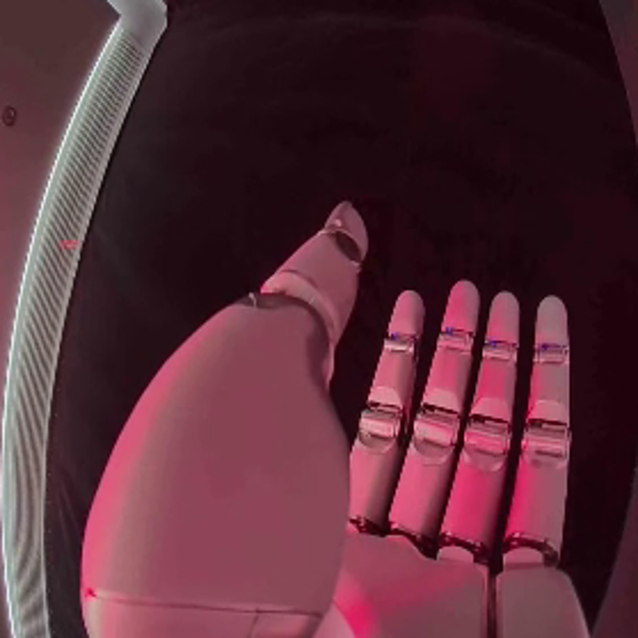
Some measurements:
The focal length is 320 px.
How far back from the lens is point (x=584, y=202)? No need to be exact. 0.41m
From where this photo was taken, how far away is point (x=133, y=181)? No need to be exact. 1.07m
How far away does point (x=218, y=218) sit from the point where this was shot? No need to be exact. 0.77m
